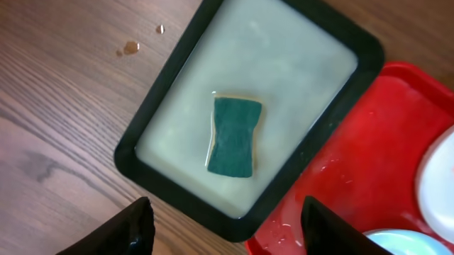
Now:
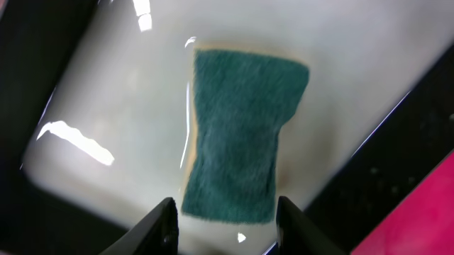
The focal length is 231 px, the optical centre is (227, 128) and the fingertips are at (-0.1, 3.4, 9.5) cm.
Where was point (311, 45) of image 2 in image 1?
[267, 94]
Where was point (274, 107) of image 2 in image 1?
[248, 121]
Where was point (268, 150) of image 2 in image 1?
[247, 140]
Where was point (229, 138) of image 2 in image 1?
[229, 134]
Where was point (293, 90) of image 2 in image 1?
[255, 113]
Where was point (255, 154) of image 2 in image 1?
[240, 141]
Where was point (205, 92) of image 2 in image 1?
[218, 115]
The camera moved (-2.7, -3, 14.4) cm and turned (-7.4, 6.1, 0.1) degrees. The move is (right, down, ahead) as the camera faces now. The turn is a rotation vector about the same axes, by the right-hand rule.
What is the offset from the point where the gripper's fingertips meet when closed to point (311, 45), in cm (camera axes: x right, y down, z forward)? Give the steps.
Same point in image 1: (267, 94)
Lens distortion: small
Corrected for the turn = (267, 94) rotated by (7.4, -6.1, -0.1) degrees = (243, 63)
Parallax in x = 243 - 311 = -68 px
Pixels from centre = 243 - 227 = 16 px
Depth = (focal length · move right - pixels from centre · move ahead) / parallax = (231 · (-2.7) - 16 · 14.4) / (-68) = (-623.7 - 230.4) / (-68) = -854.1 / (-68) = 12.6 cm
Right of the camera = (x - centre x) · depth / focal length = (311 - 227) · 12.6 / 231 = 4.6 cm
Down from the camera = (y - centre y) · depth / focal length = (45 - 128) · 12.6 / 231 = -4.5 cm
From the fingertips = (right, down, depth) - fingertips = (4.6, -4.5, 12.6) - (-0.1, 3.4, 9.5) = (4.7, -7.9, 3.1) cm
Would the fingertips close on that exact spot? no
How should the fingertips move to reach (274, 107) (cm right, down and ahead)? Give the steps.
Same point in image 1: (248, 121)
Lens distortion: small
Corrected for the turn = (248, 121) rotated by (7.4, -6.1, -0.1) degrees = (223, 91)
Parallax in x = 223 - 274 = -51 px
Pixels from centre = 223 - 227 = -4 px
Depth = (focal length · move right - pixels from centre · move ahead) / parallax = (231 · (-2.7) - (-4) · 14.4) / (-51) = (-623.7 - (-57.6)) / (-51) = -566.1 / (-51) = 11.1 cm
Right of the camera = (x - centre x) · depth / focal length = (274 - 227) · 11.1 / 231 = 2.3 cm
Down from the camera = (y - centre y) · depth / focal length = (107 - 128) · 11.1 / 231 = -1.0 cm
From the fingertips = (right, down, depth) - fingertips = (2.3, -1.0, 11.1) - (-0.1, 3.4, 9.5) = (2.4, -4.4, 1.6) cm
Would the fingertips close on that exact spot? no
